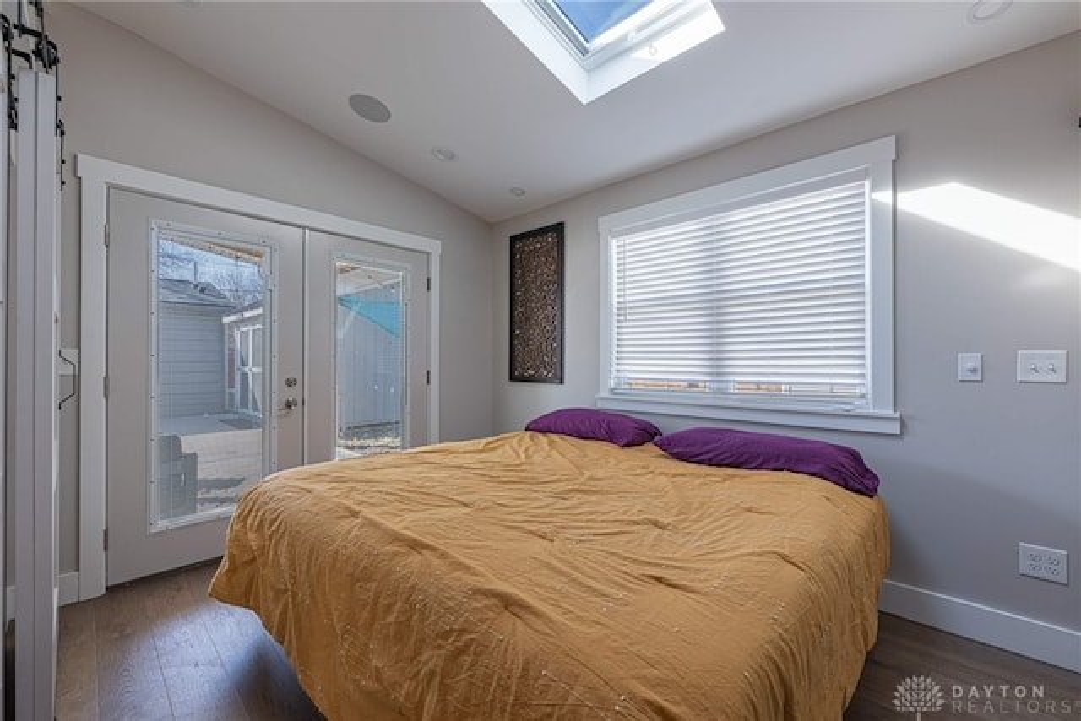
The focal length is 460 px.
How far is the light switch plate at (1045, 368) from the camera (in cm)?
178.9
